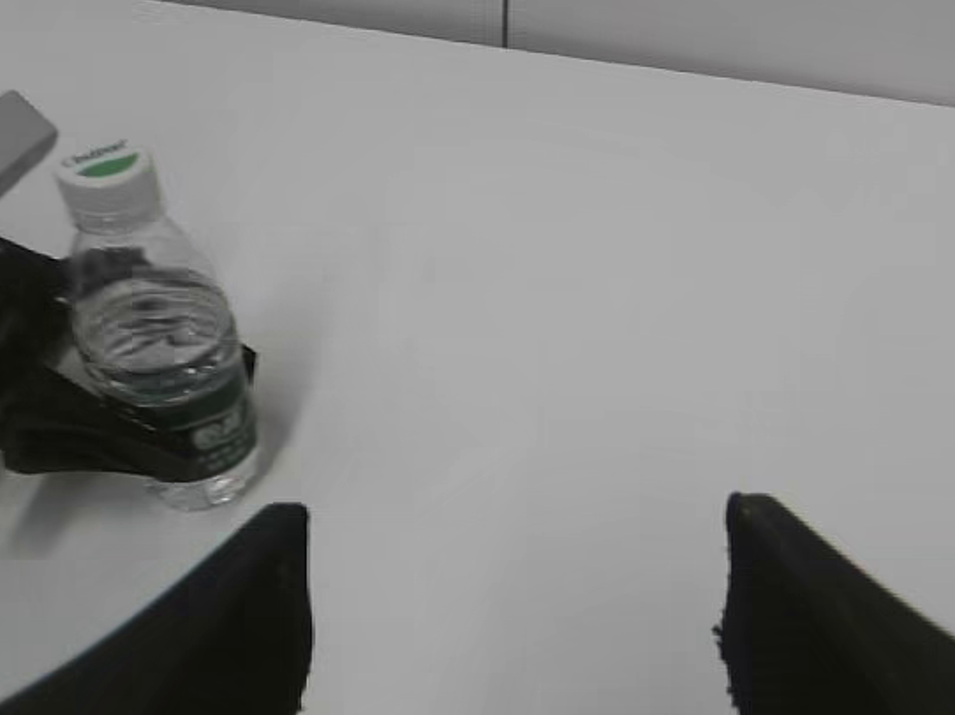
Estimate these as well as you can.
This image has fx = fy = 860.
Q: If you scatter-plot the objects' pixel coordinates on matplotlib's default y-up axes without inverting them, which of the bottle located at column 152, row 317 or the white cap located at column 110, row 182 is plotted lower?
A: the white cap
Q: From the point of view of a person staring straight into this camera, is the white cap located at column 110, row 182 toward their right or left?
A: right
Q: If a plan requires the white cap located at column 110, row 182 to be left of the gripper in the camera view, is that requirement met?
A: yes
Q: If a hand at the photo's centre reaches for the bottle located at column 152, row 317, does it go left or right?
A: left
